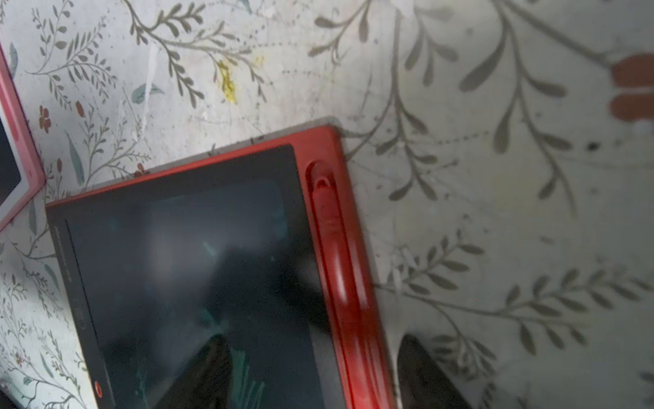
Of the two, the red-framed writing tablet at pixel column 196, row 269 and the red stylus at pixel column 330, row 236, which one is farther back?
Looks like the red-framed writing tablet.

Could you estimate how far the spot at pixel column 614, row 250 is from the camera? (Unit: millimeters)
Roughly 69 mm from the viewpoint.

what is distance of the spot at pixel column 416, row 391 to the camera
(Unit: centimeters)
Estimated at 8 cm.

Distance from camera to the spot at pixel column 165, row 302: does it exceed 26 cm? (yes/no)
no

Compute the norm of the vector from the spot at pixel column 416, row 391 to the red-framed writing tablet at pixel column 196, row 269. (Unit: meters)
The distance is about 0.10 m.

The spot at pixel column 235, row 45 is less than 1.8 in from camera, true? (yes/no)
no

